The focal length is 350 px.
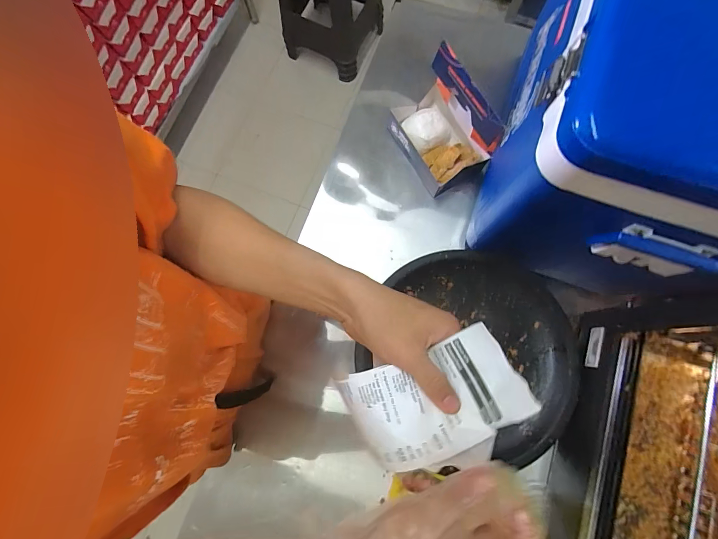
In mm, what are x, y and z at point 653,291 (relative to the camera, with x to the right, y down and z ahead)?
(457, 35, 540)

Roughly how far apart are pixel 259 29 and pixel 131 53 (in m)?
0.688

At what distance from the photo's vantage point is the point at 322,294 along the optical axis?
0.984 feet

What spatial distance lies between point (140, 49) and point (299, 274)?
1348mm

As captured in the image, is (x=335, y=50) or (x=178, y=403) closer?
(x=178, y=403)

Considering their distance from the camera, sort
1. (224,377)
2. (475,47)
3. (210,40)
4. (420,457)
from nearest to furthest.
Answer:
(420,457), (224,377), (210,40), (475,47)

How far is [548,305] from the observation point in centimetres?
57.8

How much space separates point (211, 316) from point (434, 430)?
0.240 metres

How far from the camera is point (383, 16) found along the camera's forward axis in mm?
1490

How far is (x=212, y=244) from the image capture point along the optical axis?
32.4cm

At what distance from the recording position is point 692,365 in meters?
0.474

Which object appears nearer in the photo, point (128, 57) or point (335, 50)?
point (128, 57)

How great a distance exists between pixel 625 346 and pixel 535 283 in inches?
6.02

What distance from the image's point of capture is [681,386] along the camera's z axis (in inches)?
18.32

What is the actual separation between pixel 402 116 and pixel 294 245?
46.2 cm

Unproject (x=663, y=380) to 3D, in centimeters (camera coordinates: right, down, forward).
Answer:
(40.7, 14.8, 46.4)

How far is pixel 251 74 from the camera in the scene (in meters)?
1.640

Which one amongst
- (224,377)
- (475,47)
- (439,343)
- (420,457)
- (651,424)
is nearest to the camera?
(420,457)

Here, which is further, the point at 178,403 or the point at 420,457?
the point at 178,403

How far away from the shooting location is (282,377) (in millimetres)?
786

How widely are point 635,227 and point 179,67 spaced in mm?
1572

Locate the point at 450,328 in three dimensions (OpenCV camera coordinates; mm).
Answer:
(74, 48, 284)

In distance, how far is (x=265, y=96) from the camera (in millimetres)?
1650
